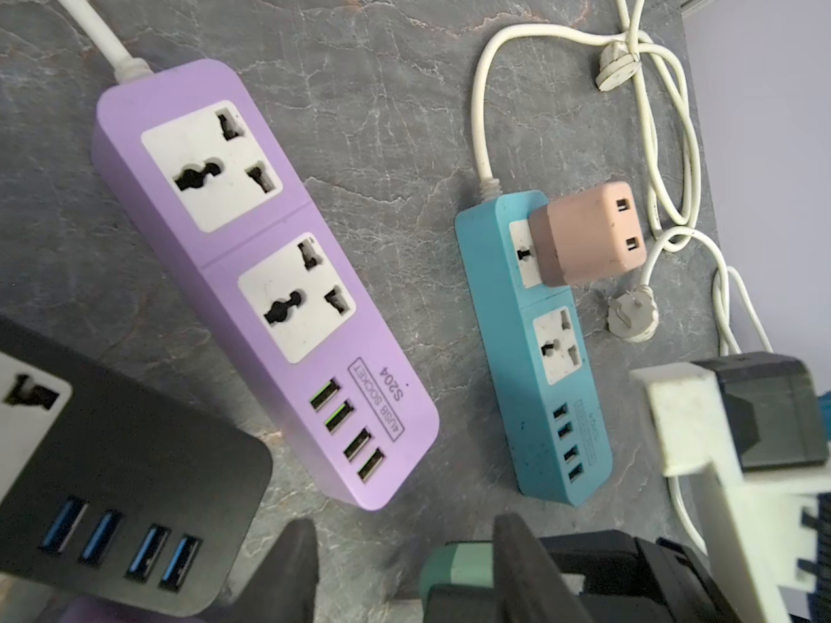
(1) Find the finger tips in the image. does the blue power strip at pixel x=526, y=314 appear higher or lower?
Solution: The blue power strip at pixel x=526, y=314 is higher in the image.
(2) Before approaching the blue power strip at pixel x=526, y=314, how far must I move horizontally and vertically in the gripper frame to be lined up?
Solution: In the gripper frame, pointing the fingers straight at the blue power strip at pixel x=526, y=314 calls for a shift of 6.9 cm to the right and 2.4 cm down.
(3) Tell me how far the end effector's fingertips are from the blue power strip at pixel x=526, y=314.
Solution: The blue power strip at pixel x=526, y=314 is located 15.6 cm from the end effector's fingertips.
